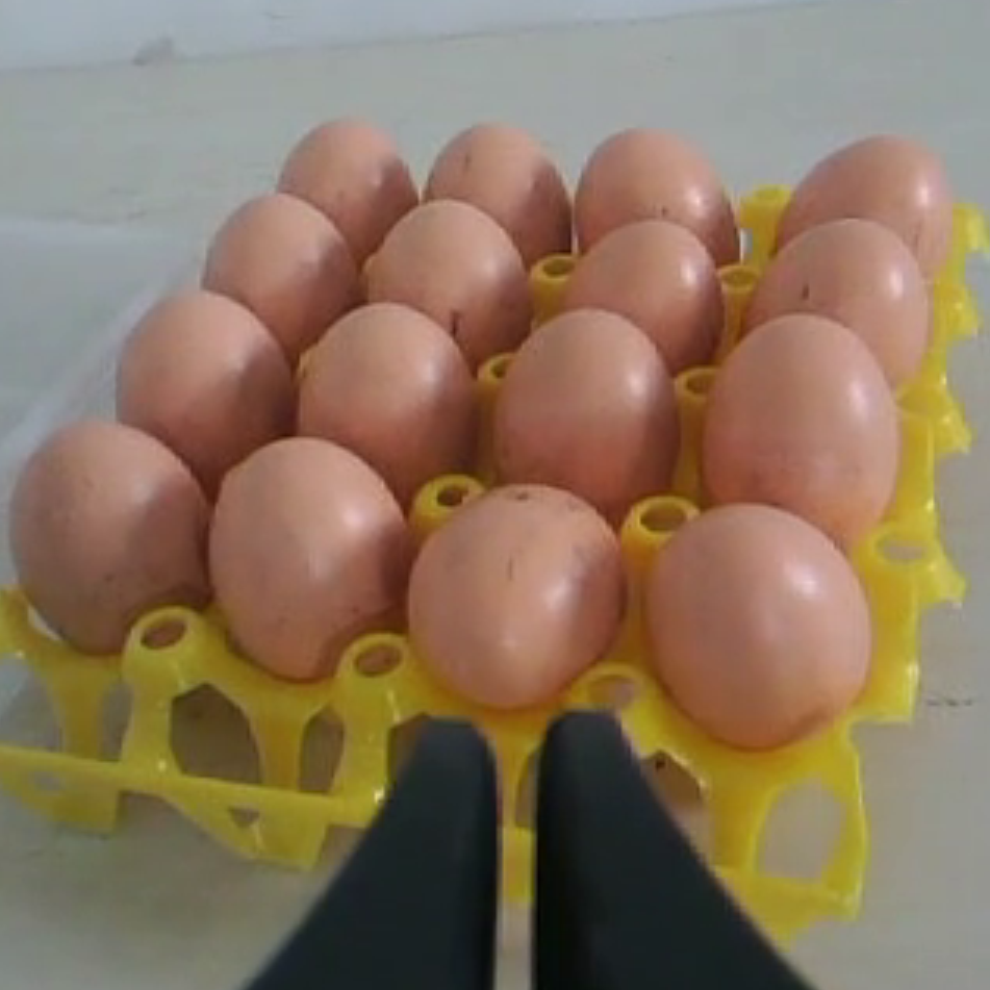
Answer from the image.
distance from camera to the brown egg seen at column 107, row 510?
12.5 inches.
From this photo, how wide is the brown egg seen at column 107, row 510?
1.6 inches.
